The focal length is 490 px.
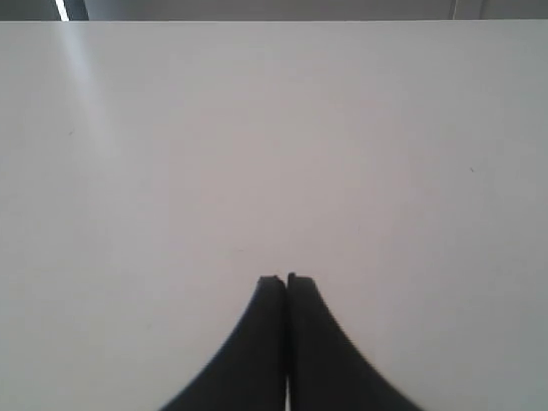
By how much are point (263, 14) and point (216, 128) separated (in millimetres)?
489

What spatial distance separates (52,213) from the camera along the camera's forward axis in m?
0.379

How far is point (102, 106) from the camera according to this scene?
0.522 m

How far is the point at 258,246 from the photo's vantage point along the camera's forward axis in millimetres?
344

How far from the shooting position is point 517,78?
535 mm

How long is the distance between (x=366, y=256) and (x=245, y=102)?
9.90 inches

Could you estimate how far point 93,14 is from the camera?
3.156 ft

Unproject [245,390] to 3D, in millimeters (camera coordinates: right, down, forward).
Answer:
(-4, 27, 73)

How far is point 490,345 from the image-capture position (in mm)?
277

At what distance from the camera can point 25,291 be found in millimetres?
318

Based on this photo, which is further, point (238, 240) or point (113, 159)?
point (113, 159)

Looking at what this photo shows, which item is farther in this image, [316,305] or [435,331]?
[435,331]

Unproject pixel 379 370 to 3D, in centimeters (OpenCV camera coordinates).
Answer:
(5.6, 8.7, 26.6)

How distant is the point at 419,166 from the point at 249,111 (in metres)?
0.185

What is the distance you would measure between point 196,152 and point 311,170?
0.354ft

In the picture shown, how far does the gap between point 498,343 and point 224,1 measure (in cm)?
78.2

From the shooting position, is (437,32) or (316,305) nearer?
(316,305)

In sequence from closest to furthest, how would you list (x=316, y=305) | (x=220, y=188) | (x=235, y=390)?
(x=235, y=390) → (x=316, y=305) → (x=220, y=188)

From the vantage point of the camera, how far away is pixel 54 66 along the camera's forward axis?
2.008ft

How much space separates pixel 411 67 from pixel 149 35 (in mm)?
368

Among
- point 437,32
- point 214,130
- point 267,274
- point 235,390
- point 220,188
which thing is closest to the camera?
point 235,390

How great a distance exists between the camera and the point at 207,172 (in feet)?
1.370

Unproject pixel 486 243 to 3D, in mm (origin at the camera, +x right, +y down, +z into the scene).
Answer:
(145, 26, 339)
